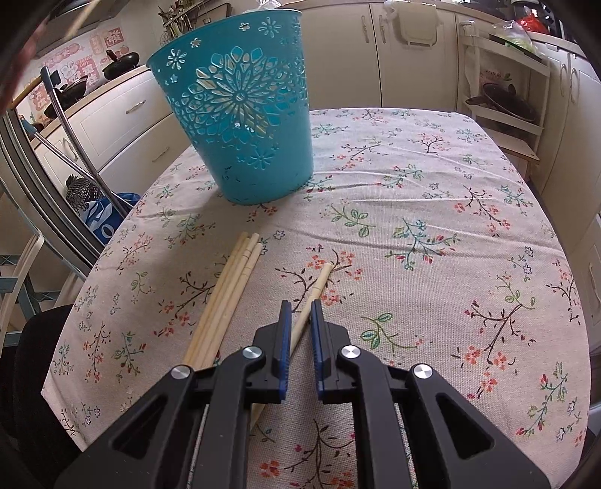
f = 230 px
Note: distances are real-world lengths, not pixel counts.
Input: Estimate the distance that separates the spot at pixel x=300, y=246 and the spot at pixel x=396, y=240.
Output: 2.7 inches
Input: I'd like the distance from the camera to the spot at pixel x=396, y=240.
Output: 6.0 inches
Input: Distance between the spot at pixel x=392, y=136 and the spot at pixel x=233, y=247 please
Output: 8.9 inches
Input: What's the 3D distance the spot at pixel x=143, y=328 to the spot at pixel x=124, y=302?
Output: 1.8 inches
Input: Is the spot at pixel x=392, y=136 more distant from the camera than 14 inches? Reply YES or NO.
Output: NO
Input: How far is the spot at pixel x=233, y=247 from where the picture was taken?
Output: 7.1 inches
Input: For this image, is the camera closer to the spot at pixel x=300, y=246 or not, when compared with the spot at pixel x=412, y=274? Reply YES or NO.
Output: NO
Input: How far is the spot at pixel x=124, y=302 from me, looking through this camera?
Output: 6.4 inches
